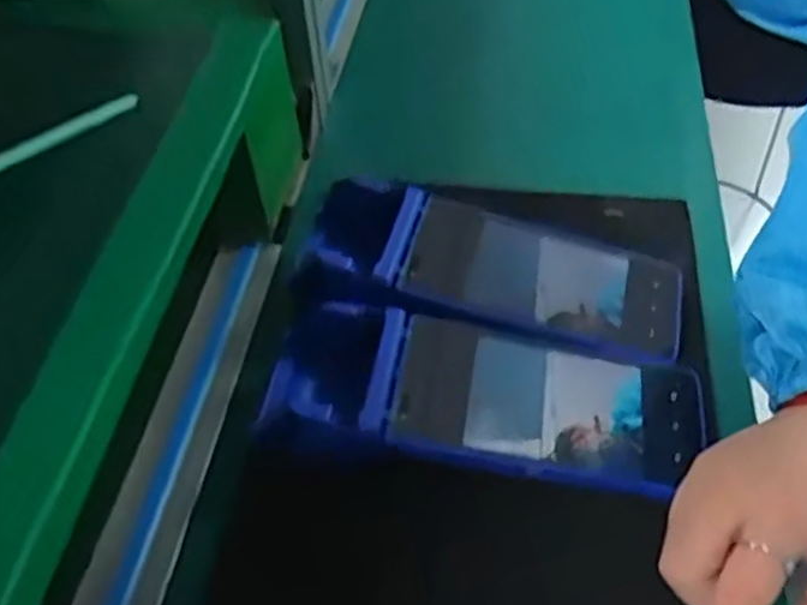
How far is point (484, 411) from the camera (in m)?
0.398
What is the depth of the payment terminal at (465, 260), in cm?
47.0
